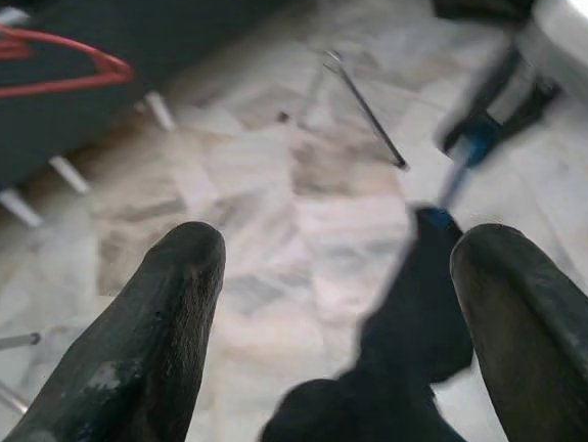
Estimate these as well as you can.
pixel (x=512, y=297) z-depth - 73 millimetres
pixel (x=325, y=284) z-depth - 938 millimetres
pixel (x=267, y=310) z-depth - 931 millimetres
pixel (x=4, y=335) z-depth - 1014 millimetres
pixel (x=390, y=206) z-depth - 1021 millimetres
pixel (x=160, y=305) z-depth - 65 millimetres
